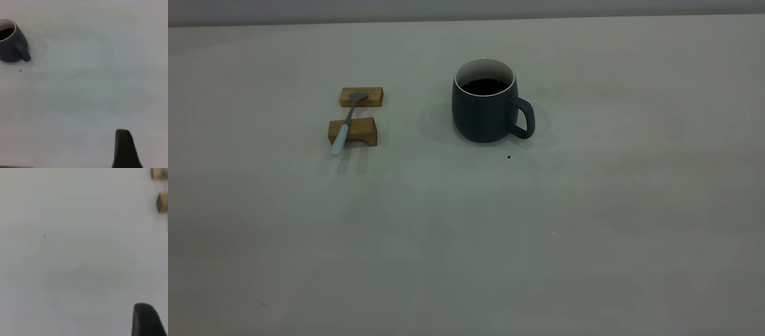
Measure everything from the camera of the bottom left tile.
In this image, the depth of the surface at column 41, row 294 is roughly 504 mm.
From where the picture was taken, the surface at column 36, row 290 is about 508 mm away.
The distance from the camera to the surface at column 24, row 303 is 496 mm.
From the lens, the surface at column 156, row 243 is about 552 mm away.
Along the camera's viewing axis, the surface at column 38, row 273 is 524 mm out.
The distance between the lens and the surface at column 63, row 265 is 531 mm.
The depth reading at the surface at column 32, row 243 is 554 mm.
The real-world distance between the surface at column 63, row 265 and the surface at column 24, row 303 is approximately 101 mm.
